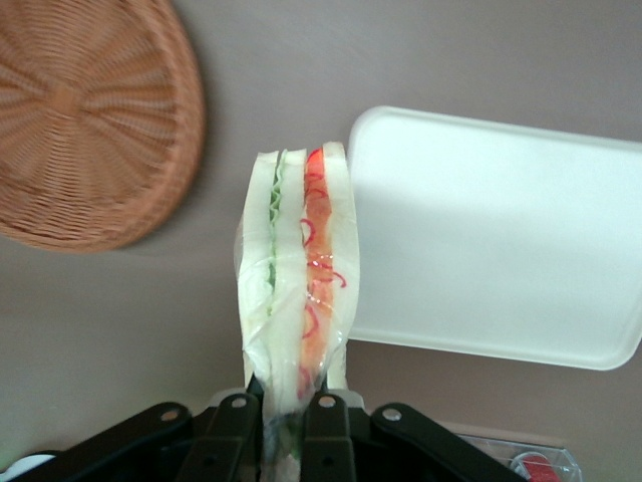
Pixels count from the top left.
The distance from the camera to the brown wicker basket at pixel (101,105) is 38.7 centimeters.
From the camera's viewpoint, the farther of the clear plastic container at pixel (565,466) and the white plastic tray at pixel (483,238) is the clear plastic container.
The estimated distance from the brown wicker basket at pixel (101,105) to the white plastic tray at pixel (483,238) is 42.4 centimeters.
